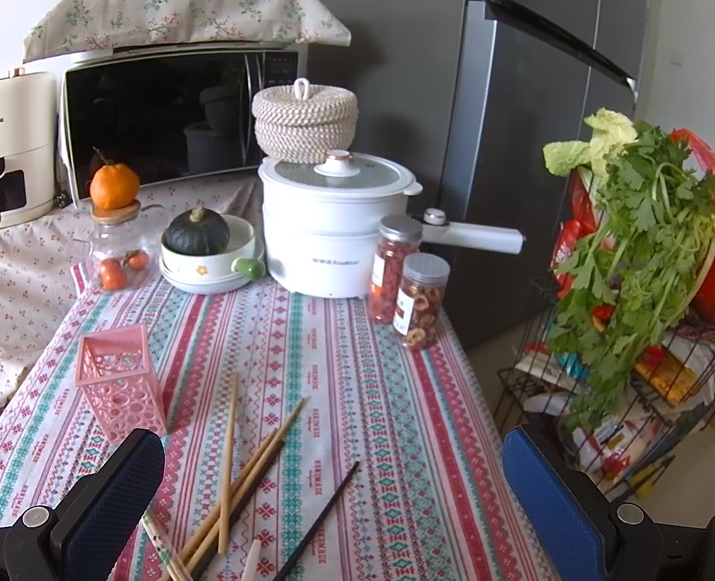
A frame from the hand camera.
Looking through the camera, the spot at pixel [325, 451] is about 38.9 cm away.
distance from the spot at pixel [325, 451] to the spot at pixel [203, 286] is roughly 32.3 cm
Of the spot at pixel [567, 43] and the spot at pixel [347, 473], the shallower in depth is the spot at pixel [347, 473].
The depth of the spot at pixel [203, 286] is 57.5 cm.
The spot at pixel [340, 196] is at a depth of 51.4 cm.
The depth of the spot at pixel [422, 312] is 50.9 cm.
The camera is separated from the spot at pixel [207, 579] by 25.2 cm.
